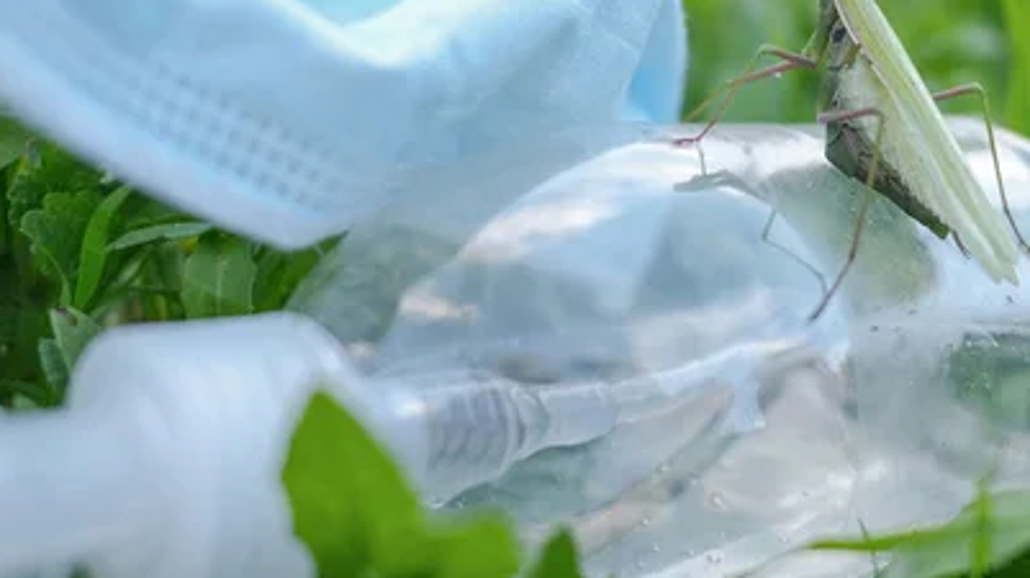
Question: The praying mantis or the plastic pump dispenser: which one is nearer the camera?
Answer: the plastic pump dispenser

Question: which is nearer, the mantis hind leg at (864, 199) or the point at (445, 437)
Answer: the point at (445, 437)

Question: Looking at this photo, what's the depth of the mantis wing at (920, 134)?
Answer: approximately 30.2 cm

Question: Which has the larger distance to the camera, the point at (157, 386) or the point at (401, 306)?
Answer: the point at (401, 306)

Question: What is the Euclidean distance between the point at (401, 306) and the praying mantis at (874, 62)?
Answer: approximately 7.3 cm

Question: I'd like the distance from the camera to the point at (453, 86).
Answer: approximately 26.6 cm

